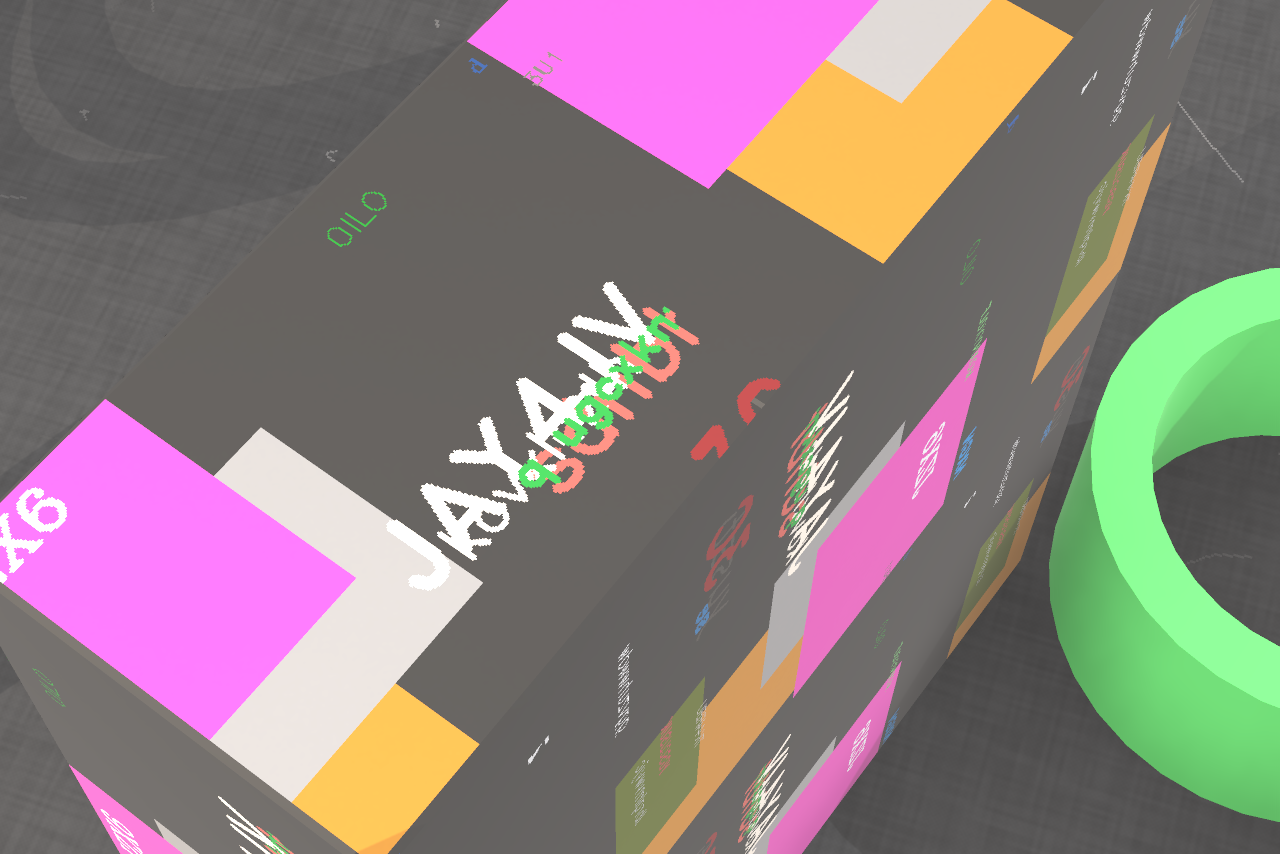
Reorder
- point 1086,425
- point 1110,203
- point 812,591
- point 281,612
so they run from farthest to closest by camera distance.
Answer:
point 1086,425, point 1110,203, point 812,591, point 281,612

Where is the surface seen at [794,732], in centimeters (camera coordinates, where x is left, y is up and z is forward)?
(-2.4, -4.8, 35.6)

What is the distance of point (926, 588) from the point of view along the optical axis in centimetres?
38.7

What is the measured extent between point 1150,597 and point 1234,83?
0.170 meters

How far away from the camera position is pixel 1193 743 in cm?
42.8

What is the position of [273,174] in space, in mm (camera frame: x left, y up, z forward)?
(83, 57, 515)

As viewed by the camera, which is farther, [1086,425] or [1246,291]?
[1086,425]

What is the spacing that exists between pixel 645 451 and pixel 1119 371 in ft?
0.721

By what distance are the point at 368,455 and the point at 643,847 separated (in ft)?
0.311

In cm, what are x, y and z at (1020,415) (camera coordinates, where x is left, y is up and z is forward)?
(-6.2, 0.2, 37.0)

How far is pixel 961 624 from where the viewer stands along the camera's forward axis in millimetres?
446

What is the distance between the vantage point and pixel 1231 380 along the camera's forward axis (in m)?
0.458

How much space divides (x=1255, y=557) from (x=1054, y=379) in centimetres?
11.3

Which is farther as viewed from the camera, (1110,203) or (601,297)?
(1110,203)

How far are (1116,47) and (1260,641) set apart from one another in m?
0.161

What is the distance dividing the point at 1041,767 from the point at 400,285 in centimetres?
24.1

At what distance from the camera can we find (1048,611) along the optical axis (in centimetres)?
46.2

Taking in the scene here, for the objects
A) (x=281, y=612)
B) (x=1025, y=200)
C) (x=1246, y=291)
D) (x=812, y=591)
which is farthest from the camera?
(x=1246, y=291)

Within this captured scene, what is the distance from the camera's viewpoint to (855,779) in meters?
0.441

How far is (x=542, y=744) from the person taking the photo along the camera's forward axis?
23.5 cm

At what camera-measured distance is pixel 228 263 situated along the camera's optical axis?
503 millimetres

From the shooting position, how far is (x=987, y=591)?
0.452m

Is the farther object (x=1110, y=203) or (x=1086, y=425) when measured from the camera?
(x=1086, y=425)
